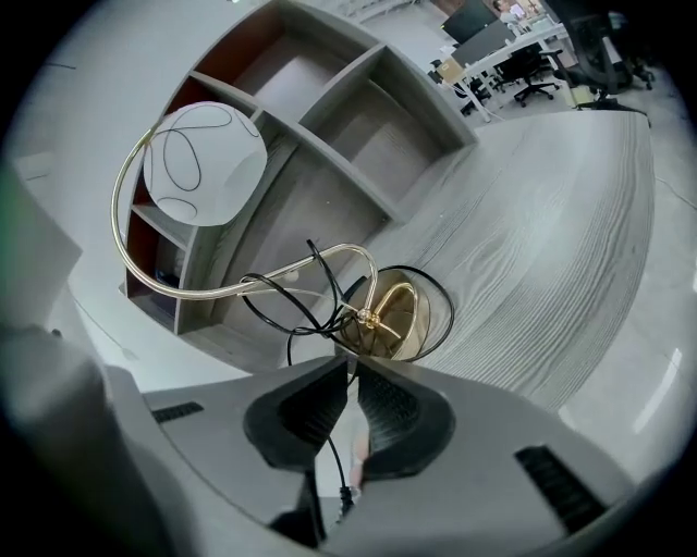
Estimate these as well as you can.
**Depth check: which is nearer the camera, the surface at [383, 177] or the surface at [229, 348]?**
the surface at [383, 177]

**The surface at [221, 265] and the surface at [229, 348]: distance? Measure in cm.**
around 25.7cm

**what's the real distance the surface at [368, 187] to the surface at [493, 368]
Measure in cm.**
around 28.3cm

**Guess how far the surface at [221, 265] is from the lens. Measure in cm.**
around 37.1cm

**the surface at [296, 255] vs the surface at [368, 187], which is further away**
the surface at [296, 255]

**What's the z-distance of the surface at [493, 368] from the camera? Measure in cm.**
around 8.4cm

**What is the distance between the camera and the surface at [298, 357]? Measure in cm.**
around 36.7cm

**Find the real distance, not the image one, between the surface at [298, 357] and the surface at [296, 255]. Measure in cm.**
around 26.0cm

